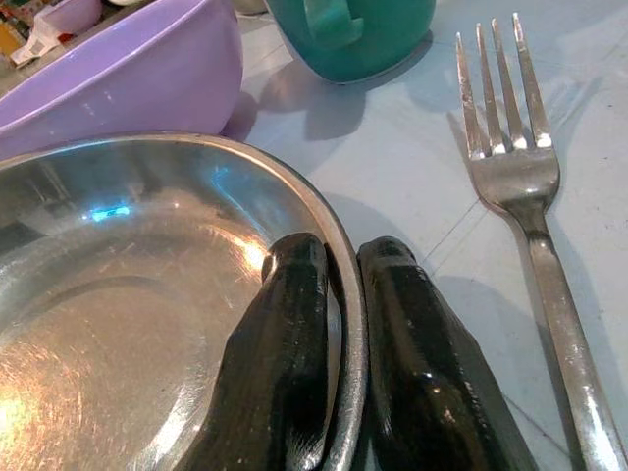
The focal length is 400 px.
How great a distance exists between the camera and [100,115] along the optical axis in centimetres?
14.4

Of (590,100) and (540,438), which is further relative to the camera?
(590,100)

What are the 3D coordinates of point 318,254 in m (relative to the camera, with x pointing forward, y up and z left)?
(0.085, -0.005, -0.001)

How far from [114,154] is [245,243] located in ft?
0.22

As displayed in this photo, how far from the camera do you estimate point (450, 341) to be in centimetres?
6.4

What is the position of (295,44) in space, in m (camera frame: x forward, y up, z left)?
(0.178, 0.084, 0.008)

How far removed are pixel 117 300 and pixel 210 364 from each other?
0.178 ft

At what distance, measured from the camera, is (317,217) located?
0.11 metres

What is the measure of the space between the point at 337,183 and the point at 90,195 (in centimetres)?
10.2

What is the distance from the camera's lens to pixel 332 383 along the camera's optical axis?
0.259 feet

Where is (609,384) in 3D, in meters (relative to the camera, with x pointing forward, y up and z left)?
(0.076, -0.030, -0.057)

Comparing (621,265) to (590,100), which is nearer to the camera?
(621,265)

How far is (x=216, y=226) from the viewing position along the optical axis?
5.79 inches

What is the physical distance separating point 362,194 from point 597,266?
0.07 metres

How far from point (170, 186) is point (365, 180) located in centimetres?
7.6

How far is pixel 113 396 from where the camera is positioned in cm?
11.2

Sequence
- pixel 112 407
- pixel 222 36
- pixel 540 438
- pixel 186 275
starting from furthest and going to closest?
pixel 222 36 > pixel 186 275 > pixel 112 407 > pixel 540 438

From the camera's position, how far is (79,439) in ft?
0.35

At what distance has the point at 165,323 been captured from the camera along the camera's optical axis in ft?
0.41

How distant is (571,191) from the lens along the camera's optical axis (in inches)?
4.29

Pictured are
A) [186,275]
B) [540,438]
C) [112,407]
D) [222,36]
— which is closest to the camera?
[540,438]

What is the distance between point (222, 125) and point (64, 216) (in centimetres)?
8.1

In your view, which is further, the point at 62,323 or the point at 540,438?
the point at 62,323
